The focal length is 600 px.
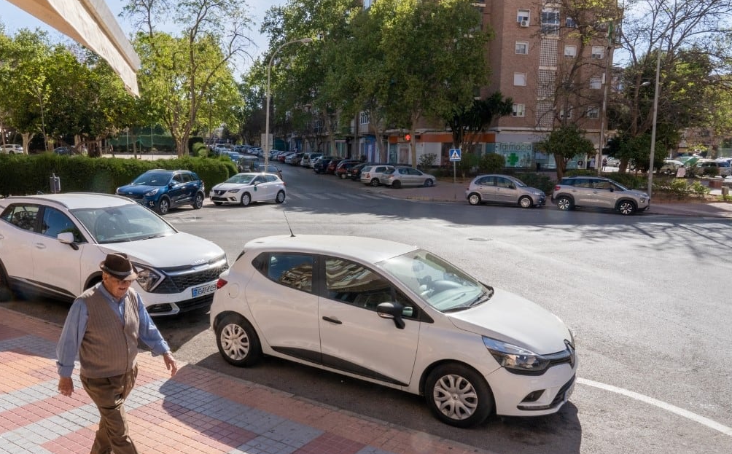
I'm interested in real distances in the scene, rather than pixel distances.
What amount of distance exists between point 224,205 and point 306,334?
20948 millimetres

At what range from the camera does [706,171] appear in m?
50.2

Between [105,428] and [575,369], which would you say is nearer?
[105,428]

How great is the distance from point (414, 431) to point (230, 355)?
2498 mm

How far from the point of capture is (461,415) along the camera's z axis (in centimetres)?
551

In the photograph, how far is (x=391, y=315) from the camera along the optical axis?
563 cm

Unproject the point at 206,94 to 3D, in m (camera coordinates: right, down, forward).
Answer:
(-10.35, -8.61, 38.36)

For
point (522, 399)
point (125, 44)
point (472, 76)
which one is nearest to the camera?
point (125, 44)

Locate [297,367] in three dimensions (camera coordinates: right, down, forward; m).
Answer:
(-0.80, 1.64, 6.92)

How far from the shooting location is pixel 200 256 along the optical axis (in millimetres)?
8242

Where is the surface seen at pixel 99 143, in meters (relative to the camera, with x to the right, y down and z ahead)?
(-22.76, -7.16, 50.06)

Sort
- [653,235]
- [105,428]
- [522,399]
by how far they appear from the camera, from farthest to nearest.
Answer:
1. [653,235]
2. [522,399]
3. [105,428]

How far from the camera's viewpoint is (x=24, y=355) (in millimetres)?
6650

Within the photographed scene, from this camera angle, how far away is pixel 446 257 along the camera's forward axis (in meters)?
13.8

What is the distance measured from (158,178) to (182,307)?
54.7ft

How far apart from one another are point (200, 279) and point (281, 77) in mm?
51384

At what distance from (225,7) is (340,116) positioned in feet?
41.5

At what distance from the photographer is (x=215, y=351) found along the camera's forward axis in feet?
24.2

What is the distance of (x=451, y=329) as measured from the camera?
218 inches

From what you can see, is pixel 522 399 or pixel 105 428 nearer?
pixel 105 428

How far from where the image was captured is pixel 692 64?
31959mm

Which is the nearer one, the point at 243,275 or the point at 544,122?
the point at 243,275

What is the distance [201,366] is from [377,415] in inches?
86.6
